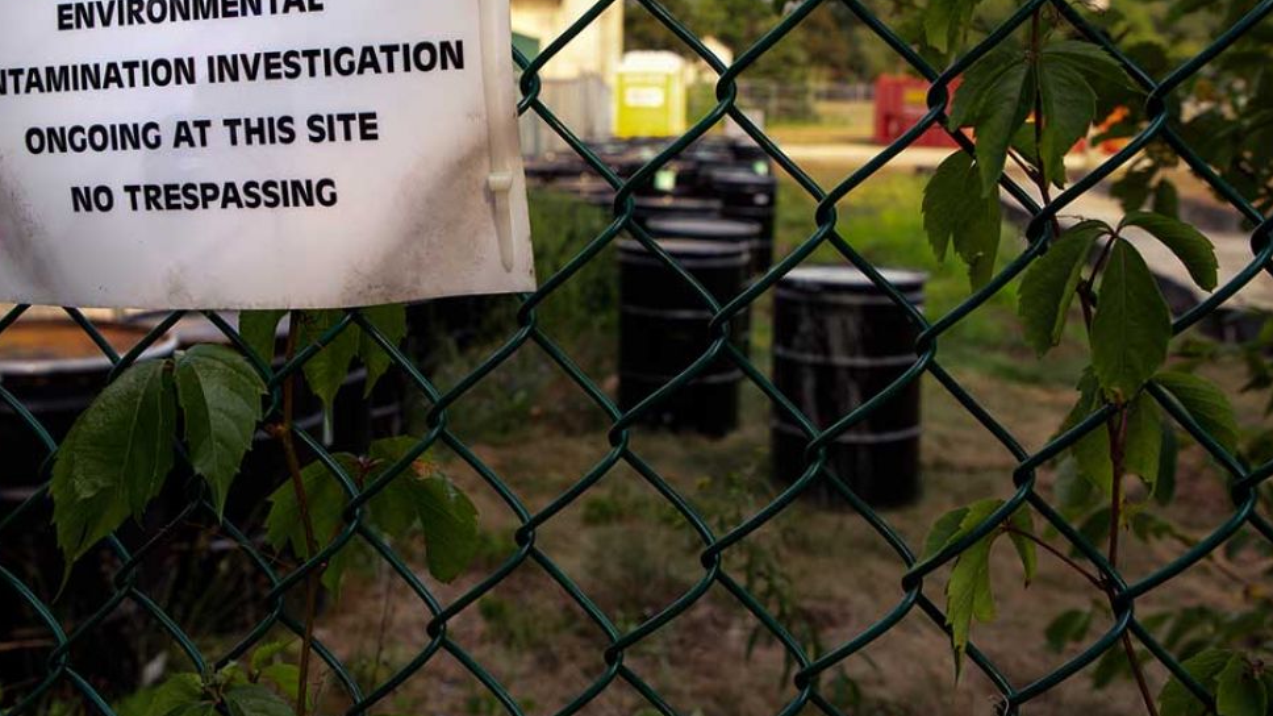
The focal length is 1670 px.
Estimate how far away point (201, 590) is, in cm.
322.5
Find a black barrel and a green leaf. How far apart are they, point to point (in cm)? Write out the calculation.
Black barrel: pixel (20, 482), depth ≈ 287.4 cm
Green leaf: pixel (113, 458), depth ≈ 105.4 cm
Offset in the image plane ≈ 78.5 cm
Depth offset = 287.4 - 105.4 = 182.0 cm
Distance = sqrt(offset in the image plane^2 + depth offset^2) = sqrt(78.5^2 + 182.0^2) = 198.2 cm
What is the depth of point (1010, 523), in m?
1.06
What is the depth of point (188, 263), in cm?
111.3
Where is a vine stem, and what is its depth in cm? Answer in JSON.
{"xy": [305, 525], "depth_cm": 114.3}
